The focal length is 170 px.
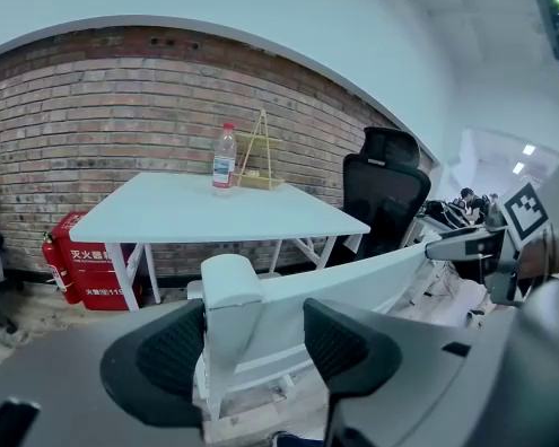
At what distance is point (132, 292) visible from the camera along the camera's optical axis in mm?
381

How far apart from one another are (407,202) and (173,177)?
1.047m

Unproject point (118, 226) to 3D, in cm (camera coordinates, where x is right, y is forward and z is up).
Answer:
(-29.9, 23.6, -0.9)

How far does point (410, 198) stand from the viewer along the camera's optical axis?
699 mm

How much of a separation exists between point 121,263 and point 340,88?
4.577ft

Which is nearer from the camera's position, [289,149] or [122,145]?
[122,145]

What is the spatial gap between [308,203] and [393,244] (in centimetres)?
54.7

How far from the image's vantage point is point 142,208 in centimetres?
32.5

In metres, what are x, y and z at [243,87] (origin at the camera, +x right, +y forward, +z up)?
(-0.154, 0.672, 0.657)

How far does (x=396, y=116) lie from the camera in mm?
1075

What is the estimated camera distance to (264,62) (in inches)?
25.81

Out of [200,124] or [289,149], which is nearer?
[200,124]

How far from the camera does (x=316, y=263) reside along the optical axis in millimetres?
743

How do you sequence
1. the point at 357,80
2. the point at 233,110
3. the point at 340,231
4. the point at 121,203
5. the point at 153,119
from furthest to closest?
the point at 357,80
the point at 233,110
the point at 153,119
the point at 340,231
the point at 121,203

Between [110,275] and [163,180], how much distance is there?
545mm

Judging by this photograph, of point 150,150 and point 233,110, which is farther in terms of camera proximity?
point 233,110

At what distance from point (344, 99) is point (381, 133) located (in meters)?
0.459

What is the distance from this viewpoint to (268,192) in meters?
0.697

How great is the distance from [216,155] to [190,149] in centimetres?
36.7

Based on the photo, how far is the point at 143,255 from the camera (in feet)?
2.601

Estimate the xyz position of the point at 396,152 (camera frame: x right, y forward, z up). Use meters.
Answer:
(0.551, 0.694, 0.315)

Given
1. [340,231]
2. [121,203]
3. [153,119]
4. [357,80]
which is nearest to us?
[121,203]

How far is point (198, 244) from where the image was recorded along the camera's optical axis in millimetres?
921
